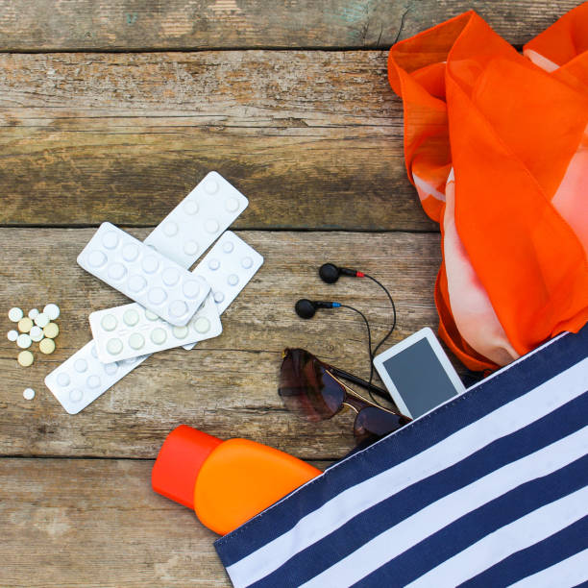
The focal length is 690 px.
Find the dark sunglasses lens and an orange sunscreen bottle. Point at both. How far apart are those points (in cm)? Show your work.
Dark sunglasses lens: at (308, 386), depth ≈ 56.5 cm
Orange sunscreen bottle: at (224, 477), depth ≈ 54.4 cm
Offset across the image ≈ 9.6 cm
Depth offset = 56.5 - 54.4 = 2.1 cm
Total distance = √(offset across the image² + depth offset²) = √(9.6² + 2.1²) = 9.8 cm
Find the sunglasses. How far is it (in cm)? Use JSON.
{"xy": [332, 395], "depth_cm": 56.5}
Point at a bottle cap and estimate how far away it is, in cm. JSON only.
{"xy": [182, 463], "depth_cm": 55.0}
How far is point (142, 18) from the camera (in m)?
0.60
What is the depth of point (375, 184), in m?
0.59
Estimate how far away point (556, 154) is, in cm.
51.4
